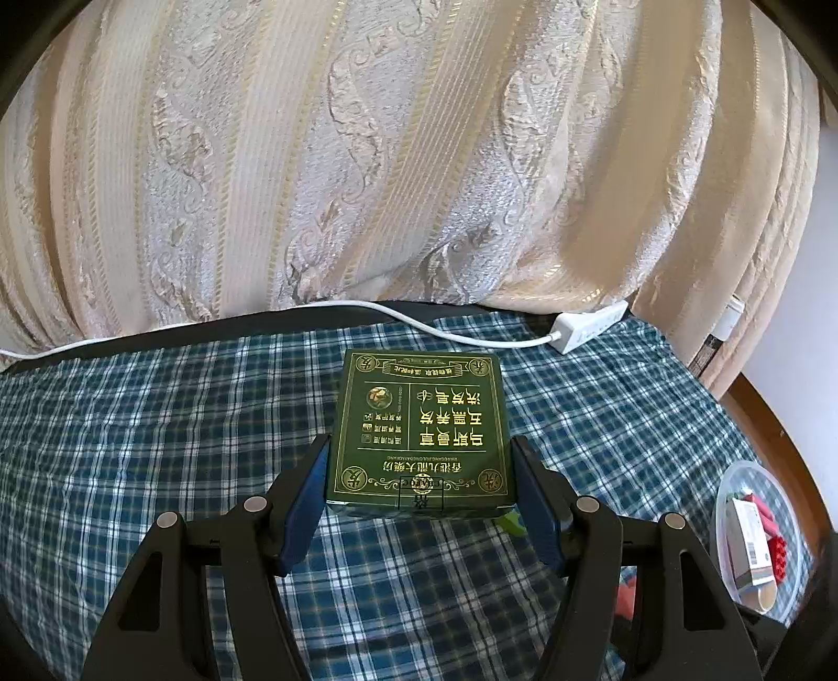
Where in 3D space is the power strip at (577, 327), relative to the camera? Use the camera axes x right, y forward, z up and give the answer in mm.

(189, 353, 32)

